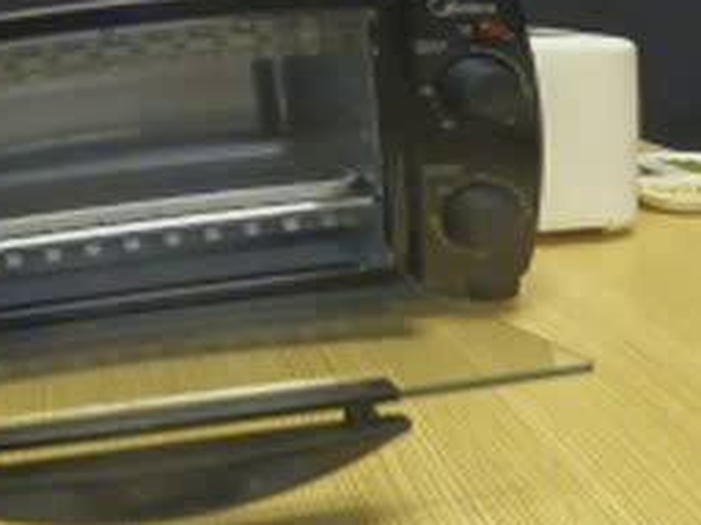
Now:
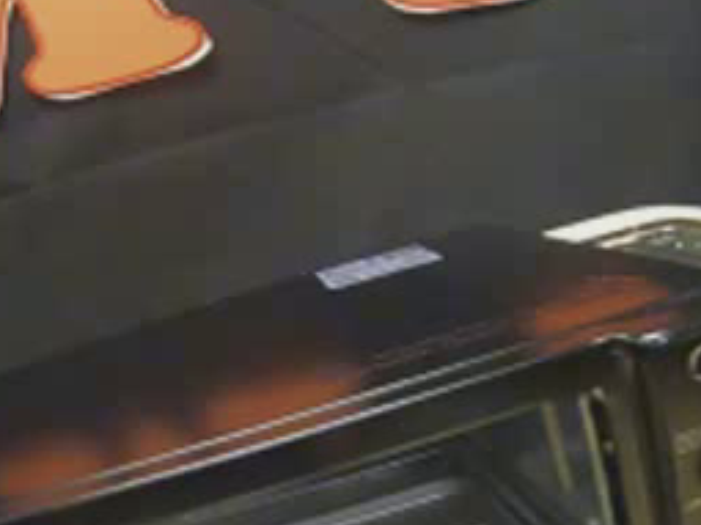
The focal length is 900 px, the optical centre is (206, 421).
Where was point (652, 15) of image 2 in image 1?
out of view
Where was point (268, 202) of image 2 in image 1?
hidden
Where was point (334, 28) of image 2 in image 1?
out of view
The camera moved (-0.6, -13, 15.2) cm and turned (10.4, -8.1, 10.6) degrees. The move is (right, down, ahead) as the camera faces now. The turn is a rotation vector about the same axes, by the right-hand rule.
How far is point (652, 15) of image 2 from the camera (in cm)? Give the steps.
In image 1: out of view, so can't triangulate
Depth by eye ≈ 71.8 cm
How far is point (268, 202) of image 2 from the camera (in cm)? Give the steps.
In image 1: hidden, so can't triangulate
Depth by eye ≈ 80.9 cm
